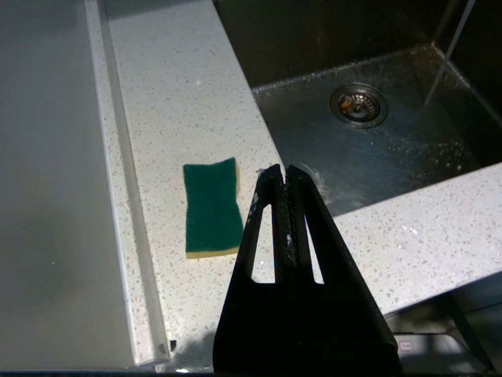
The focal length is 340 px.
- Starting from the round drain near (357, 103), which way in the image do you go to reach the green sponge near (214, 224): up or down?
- down
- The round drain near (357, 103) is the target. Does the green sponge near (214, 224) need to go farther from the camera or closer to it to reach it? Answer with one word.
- farther
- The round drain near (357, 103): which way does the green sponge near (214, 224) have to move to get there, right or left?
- right
